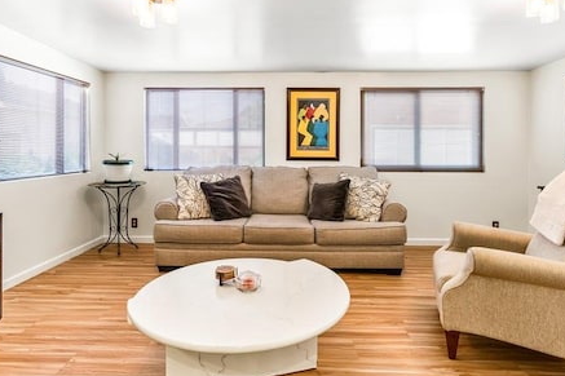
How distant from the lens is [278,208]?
155 inches

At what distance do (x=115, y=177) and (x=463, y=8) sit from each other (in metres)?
3.58

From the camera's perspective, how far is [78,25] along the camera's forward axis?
8.71 ft

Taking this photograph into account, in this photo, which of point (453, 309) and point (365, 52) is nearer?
point (453, 309)

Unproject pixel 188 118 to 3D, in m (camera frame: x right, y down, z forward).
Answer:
(-1.17, -0.87, 4.35)

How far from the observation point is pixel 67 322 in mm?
2428

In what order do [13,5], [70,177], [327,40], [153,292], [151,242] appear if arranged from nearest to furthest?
[153,292] → [13,5] → [327,40] → [70,177] → [151,242]

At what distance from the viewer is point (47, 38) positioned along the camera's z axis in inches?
118

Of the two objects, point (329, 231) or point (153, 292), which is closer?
point (153, 292)

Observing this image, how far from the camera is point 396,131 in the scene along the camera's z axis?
4.36 m

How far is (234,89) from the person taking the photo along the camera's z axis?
4.31m

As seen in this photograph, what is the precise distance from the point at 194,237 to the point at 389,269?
1.83 metres

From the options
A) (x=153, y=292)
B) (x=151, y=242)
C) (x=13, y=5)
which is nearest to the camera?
(x=153, y=292)

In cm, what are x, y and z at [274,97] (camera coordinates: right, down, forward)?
(-10, -111, 430)

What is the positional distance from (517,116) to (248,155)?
325cm

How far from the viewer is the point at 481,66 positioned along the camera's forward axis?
13.2ft

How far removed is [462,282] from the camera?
2.00 metres

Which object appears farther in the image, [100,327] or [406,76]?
[406,76]

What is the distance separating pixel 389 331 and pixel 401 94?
2906 mm

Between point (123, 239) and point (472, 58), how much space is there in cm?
444

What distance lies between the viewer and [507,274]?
6.26ft

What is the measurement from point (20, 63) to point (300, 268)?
9.52 feet

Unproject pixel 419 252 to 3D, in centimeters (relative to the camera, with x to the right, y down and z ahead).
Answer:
(154, 71, 418)
